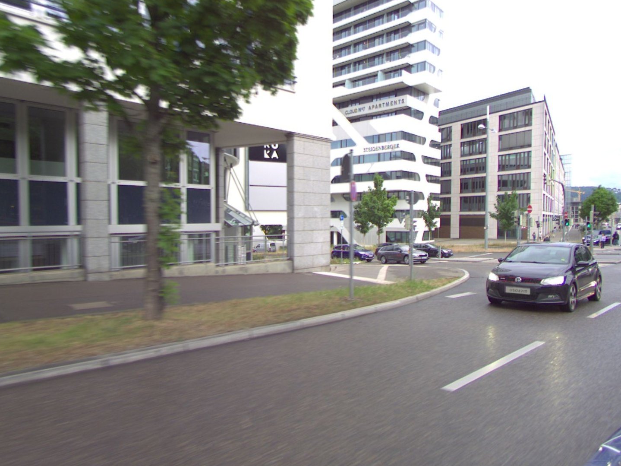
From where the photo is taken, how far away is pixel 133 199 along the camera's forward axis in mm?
13373

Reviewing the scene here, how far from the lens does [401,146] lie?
69.7 meters

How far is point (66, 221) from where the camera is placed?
11.9 m

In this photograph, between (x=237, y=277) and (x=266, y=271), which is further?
(x=266, y=271)

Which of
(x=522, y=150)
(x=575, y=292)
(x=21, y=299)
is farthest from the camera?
(x=522, y=150)

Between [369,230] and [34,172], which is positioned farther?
[369,230]

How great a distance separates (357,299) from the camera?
29.5 ft

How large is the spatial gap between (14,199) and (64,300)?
4893 mm

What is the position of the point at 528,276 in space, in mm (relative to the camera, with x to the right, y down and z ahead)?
(4580, 889, 9558)

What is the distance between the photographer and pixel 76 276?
1033 cm

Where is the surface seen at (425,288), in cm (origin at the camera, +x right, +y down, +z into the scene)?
(296, 140, 1150)

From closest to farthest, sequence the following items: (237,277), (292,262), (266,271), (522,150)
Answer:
(237,277), (266,271), (292,262), (522,150)

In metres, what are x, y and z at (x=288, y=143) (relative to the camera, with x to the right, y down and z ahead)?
(-0.84, -3.20, 15.99)

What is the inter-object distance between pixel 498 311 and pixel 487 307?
0.57 meters

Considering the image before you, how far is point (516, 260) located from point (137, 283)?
29.9ft

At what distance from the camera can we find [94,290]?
926 cm

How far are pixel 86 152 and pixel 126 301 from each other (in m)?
4.38

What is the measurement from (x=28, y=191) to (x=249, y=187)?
17005 millimetres

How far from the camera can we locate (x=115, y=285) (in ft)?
32.6

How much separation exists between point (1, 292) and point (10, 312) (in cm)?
214

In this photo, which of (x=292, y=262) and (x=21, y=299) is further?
(x=292, y=262)

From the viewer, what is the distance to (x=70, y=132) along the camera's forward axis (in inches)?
468

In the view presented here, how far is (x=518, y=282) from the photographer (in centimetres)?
961
